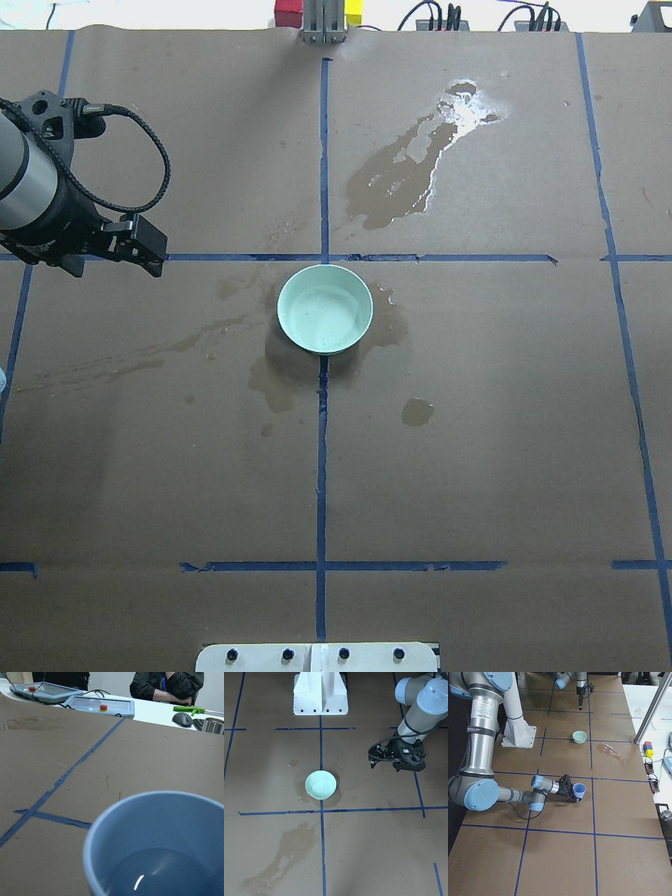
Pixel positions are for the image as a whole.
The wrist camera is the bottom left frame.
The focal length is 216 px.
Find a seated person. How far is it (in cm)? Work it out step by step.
Pixel: (166, 683)
Edge pixels: (129, 689), (200, 689)
Size in the image = 200 − 129 = 71 px
Actual size ≈ 45.7 cm
Depth = focal length × actual size ÷ size in the image = 216 × 45.7 ÷ 71 = 139.0 cm
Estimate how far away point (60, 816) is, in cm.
25.7
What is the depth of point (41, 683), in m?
1.139
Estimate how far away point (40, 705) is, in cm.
60.6
